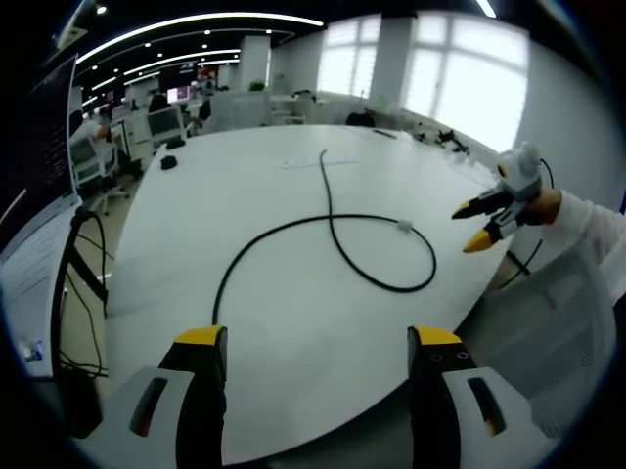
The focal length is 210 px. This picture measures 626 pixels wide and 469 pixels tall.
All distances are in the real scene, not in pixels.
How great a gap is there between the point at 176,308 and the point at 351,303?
0.248m

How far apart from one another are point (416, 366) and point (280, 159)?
0.667m

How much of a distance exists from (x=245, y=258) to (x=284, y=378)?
7.57 inches

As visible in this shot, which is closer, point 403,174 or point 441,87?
point 403,174

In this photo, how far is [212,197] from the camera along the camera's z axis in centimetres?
43.5

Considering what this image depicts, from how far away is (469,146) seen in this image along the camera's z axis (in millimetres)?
1760

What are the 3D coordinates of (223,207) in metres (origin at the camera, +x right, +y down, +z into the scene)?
(-0.199, -0.060, 0.411)

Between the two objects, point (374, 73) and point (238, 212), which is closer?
point (238, 212)

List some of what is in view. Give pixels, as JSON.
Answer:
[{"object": "cable gland", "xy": [403, 225]}]

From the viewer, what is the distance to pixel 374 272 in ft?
1.058

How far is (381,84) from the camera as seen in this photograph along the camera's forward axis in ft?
7.986

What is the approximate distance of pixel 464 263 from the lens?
35.9 centimetres

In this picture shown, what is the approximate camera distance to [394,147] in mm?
1001

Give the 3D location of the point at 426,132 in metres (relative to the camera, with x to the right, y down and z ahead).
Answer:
(0.874, -0.813, 1.313)

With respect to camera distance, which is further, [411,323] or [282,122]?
[282,122]

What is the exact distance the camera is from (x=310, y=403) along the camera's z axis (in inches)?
6.62

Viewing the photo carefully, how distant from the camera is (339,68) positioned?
2.927 m

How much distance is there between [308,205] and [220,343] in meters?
0.384
